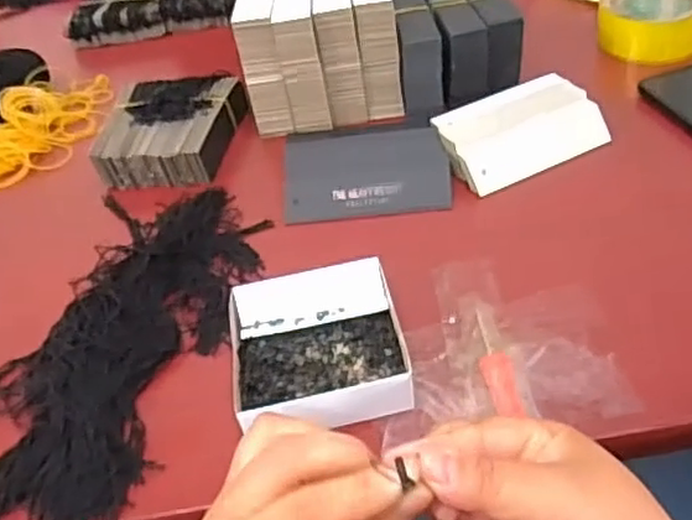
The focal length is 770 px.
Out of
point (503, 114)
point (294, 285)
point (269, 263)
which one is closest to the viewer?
point (294, 285)

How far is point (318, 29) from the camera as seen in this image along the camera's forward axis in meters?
0.626

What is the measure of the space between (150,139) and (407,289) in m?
0.279

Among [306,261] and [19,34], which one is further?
[19,34]

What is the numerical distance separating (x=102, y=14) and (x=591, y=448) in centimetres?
77.4

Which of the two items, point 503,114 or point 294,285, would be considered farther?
point 503,114

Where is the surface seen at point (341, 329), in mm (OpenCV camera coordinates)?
(-3, 44, 483)

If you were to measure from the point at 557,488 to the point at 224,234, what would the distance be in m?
0.357

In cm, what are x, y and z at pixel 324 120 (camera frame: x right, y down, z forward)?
(-1.8, -12.3, 67.6)

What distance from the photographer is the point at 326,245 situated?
56.1 centimetres

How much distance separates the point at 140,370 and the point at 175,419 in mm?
42

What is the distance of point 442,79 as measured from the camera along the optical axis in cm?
64.8

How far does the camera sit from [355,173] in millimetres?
595

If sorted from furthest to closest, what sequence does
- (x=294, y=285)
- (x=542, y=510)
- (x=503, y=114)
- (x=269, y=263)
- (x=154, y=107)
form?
(x=154, y=107), (x=503, y=114), (x=269, y=263), (x=294, y=285), (x=542, y=510)

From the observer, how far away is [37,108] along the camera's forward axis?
2.482ft

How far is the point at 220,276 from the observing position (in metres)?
0.545

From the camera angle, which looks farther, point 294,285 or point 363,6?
point 363,6

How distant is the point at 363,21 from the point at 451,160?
147mm

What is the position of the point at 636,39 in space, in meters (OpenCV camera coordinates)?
(0.268, -0.204, 0.682)

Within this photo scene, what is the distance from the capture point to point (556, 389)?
1.390 feet

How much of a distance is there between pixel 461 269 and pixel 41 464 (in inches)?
10.83

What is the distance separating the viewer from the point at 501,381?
429mm

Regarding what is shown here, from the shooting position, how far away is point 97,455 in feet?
1.416
